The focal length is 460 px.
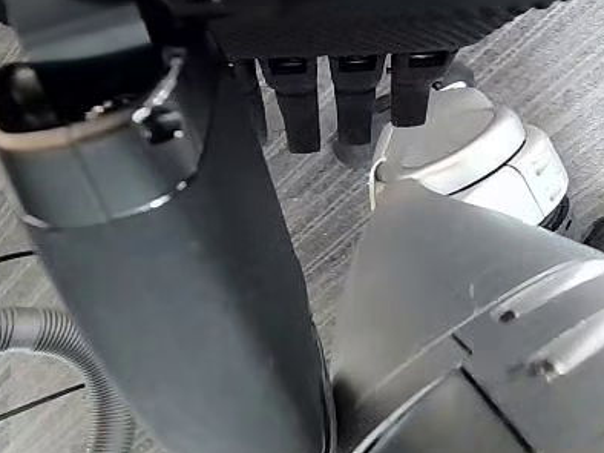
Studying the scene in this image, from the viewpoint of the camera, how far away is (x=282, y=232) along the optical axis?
0.079m

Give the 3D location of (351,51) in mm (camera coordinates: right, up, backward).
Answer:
(9, 32, -82)

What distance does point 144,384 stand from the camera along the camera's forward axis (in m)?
0.071

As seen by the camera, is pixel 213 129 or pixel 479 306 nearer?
pixel 213 129

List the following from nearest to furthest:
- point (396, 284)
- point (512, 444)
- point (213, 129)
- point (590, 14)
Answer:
point (213, 129)
point (512, 444)
point (396, 284)
point (590, 14)

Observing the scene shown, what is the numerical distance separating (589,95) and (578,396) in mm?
544

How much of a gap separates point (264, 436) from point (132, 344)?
0.097 feet

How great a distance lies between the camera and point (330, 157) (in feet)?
2.025

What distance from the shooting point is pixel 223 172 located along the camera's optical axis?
0.063 meters

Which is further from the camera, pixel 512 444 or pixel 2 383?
pixel 2 383

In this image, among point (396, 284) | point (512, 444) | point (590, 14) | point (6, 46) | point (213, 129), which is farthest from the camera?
point (6, 46)

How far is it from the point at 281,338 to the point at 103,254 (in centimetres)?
3.1

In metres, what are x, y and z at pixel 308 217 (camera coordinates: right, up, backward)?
(0.010, 0.014, -0.652)

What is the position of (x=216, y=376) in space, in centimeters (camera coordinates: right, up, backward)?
(-1.3, -2.2, -7.2)

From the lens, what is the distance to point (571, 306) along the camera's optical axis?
10.5 centimetres

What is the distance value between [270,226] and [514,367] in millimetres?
66

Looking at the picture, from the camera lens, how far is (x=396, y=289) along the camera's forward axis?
5.55 inches

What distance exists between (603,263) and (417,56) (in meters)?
0.069

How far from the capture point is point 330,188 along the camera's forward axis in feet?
2.066

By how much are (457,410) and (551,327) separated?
0.028 meters

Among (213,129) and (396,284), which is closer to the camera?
(213,129)

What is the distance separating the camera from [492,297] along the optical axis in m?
0.118

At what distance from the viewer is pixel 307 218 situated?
65.4 cm
